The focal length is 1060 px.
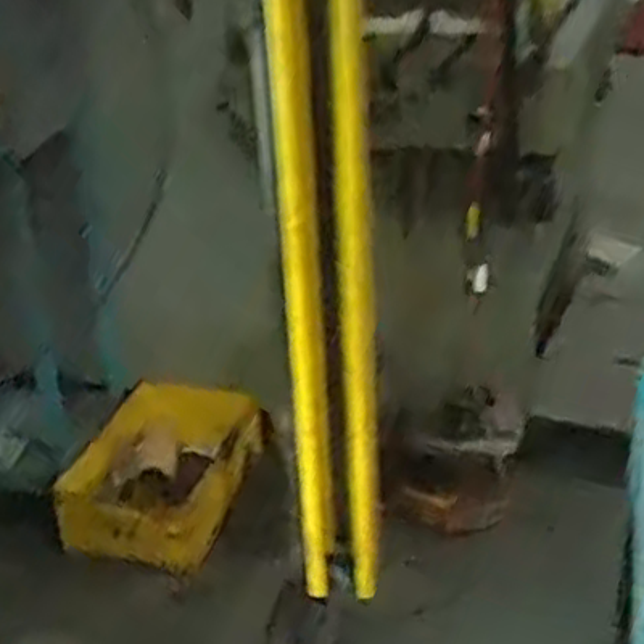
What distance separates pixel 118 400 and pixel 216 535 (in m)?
0.396

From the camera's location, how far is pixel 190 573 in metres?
2.447

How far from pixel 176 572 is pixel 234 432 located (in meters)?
0.372

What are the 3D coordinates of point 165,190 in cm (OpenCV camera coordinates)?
(-27.5, -22.9, 187.1)

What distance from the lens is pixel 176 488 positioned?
242.7cm

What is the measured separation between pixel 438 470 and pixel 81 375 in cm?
81.8

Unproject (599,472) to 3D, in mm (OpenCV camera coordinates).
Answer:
(574, 312, 2212)

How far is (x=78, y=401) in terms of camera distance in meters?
2.398

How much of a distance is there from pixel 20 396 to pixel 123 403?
0.239m

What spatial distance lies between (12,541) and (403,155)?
1110 mm

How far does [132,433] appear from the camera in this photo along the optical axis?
240.8cm

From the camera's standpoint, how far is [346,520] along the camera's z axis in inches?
30.63

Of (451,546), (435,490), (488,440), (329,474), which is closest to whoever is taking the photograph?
(329,474)

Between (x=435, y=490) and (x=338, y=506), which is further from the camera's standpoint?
(x=435, y=490)

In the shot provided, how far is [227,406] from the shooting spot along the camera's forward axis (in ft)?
7.632

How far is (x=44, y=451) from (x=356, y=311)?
6.322ft

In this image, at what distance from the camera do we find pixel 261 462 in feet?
8.006

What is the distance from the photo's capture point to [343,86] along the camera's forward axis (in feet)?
1.984

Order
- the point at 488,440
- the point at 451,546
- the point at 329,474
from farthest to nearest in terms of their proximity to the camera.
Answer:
the point at 488,440
the point at 451,546
the point at 329,474

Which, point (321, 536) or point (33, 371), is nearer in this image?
point (321, 536)

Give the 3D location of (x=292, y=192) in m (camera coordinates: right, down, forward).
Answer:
(-0.018, -0.077, 0.642)

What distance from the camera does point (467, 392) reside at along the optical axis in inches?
95.21

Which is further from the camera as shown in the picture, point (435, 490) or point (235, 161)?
point (435, 490)
